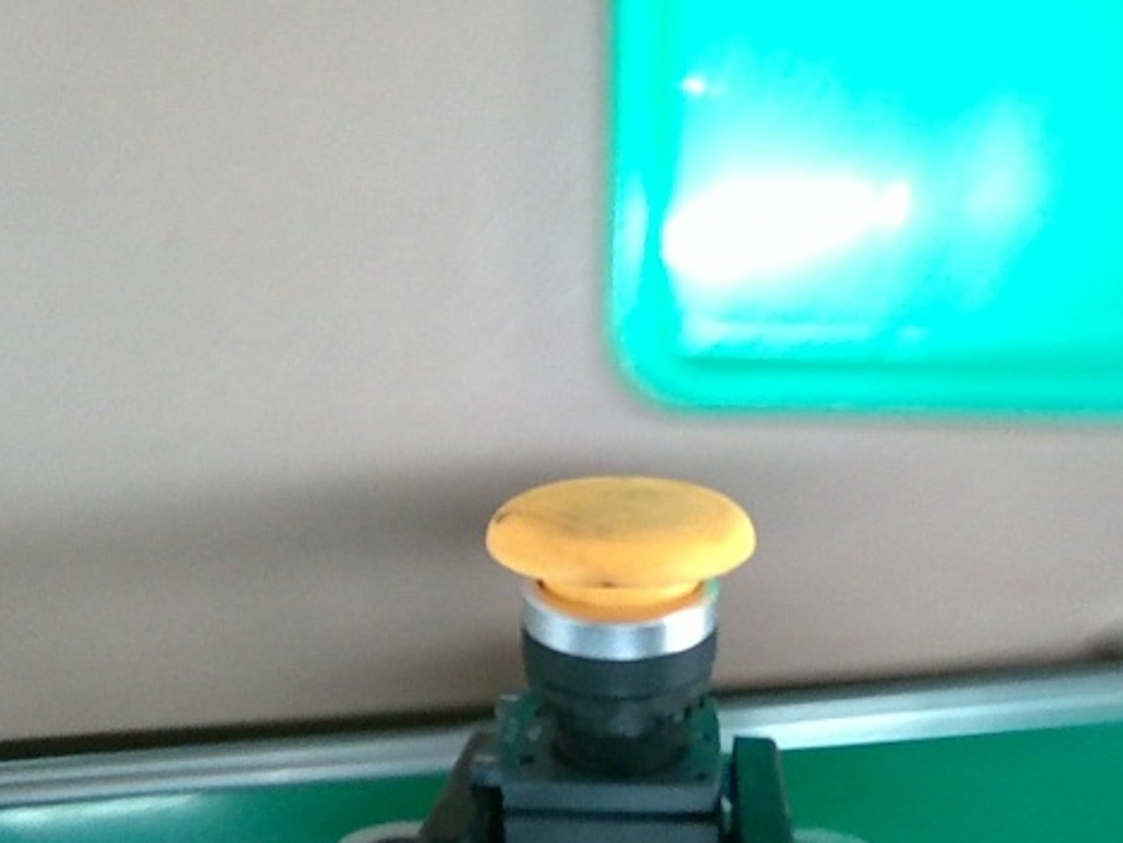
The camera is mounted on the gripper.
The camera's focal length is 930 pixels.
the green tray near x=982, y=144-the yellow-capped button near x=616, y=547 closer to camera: yellow-capped button
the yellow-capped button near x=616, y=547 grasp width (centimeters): 4
